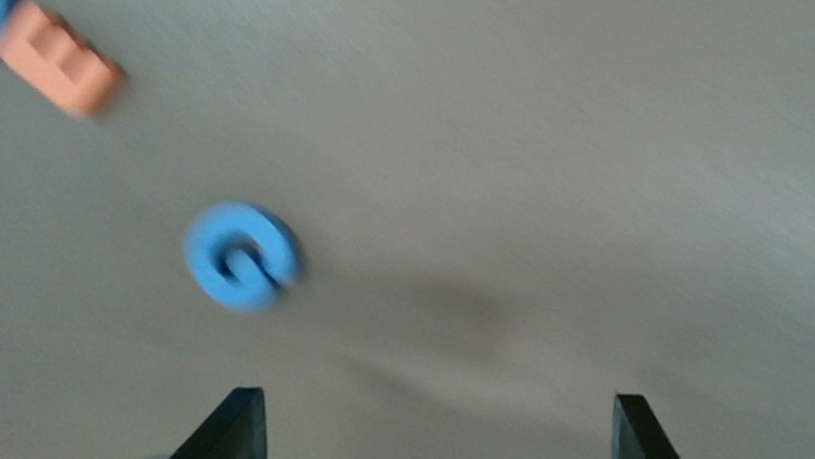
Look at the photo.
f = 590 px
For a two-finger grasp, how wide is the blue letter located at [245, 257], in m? 0.034 m
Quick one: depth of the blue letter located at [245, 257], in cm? 19.2 cm
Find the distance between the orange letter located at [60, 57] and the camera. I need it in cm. 18.2 cm
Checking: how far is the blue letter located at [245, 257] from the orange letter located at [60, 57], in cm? 8.3 cm
